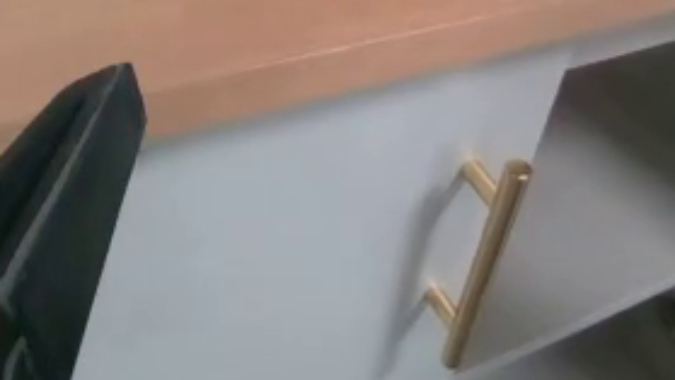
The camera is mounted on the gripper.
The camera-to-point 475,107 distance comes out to 0.26m.
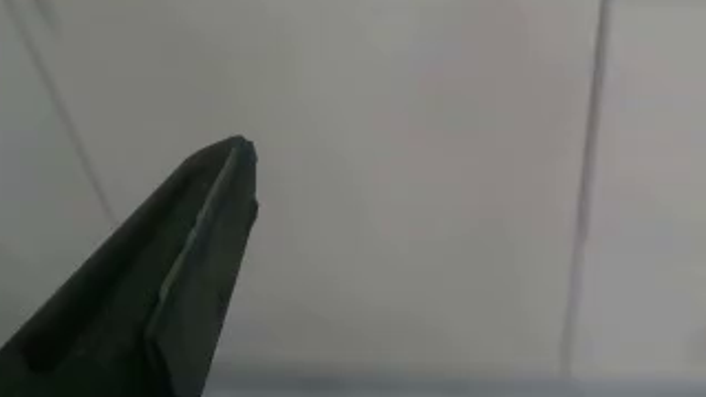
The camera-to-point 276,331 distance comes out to 0.83m.
